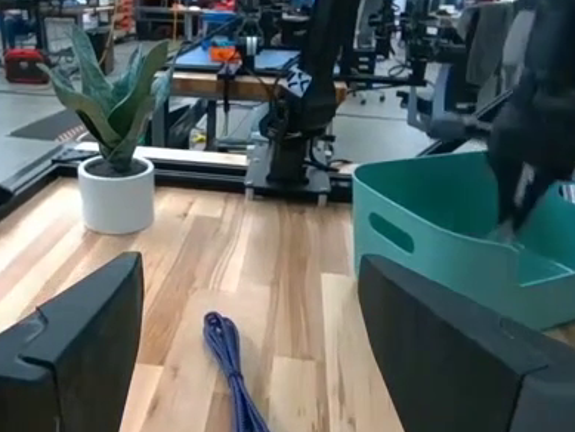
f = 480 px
Give the up/down error between the gripper's forward axis and the teal plastic tub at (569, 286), measured in the wrist camera view. Round it.
=> About 16 cm down.
What side-to-side motion aligns the claw with the teal plastic tub? Round it.
=> About 29 cm to the right, I think.
How far away along the pointing direction is the teal plastic tub from the gripper fingertips? Round it.
=> Roughly 27 cm.
